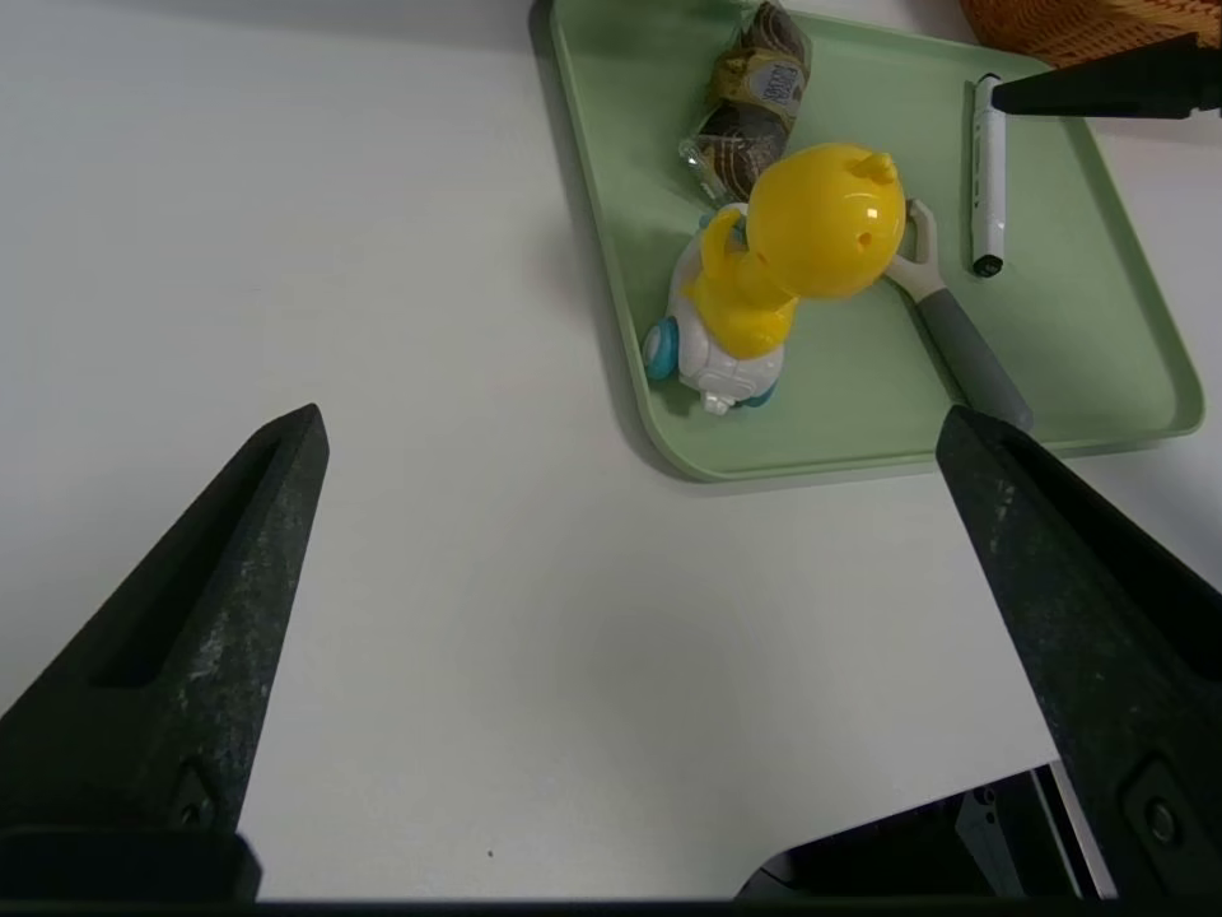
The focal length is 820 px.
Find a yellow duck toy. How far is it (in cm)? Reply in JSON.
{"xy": [824, 212], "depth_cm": 26.8}
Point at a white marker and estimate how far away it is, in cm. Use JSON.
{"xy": [993, 233], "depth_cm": 45.7}
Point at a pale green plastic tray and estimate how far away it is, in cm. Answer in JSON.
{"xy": [1072, 316], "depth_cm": 48.2}
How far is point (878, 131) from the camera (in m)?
0.470
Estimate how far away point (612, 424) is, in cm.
34.3
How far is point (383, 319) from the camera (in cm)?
32.1
